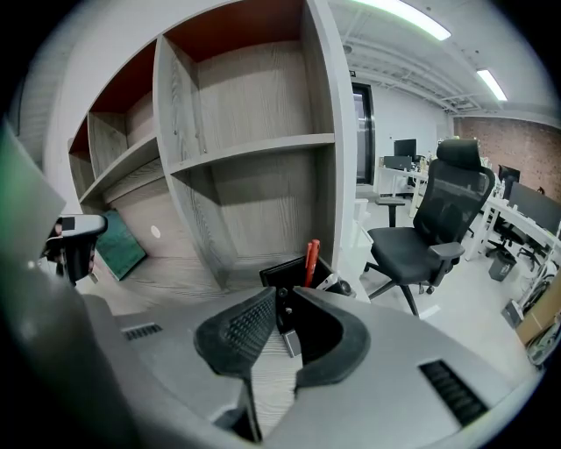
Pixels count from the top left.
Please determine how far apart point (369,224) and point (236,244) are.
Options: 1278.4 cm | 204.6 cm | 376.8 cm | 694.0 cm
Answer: 204.6 cm
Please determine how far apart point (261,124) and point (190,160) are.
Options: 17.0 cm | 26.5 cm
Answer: 17.0 cm
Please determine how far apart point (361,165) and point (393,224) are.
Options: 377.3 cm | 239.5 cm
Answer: 239.5 cm
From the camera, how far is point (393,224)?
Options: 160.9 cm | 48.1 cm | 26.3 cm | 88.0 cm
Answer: 88.0 cm
